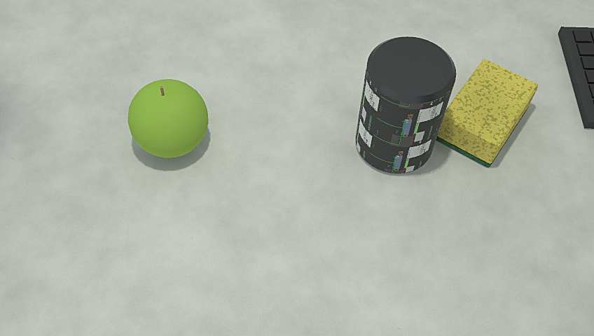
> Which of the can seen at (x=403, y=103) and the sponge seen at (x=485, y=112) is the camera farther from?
the sponge
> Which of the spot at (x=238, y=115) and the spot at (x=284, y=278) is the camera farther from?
the spot at (x=238, y=115)
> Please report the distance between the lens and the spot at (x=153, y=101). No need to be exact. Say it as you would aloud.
fifty-eight centimetres
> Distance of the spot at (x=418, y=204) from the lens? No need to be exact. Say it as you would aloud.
sixty centimetres
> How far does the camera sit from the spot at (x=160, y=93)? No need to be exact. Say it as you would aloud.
fifty-eight centimetres
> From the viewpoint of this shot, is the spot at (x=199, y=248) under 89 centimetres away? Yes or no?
yes
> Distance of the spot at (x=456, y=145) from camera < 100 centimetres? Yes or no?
yes
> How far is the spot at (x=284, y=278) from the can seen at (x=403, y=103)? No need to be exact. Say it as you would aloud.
eighteen centimetres
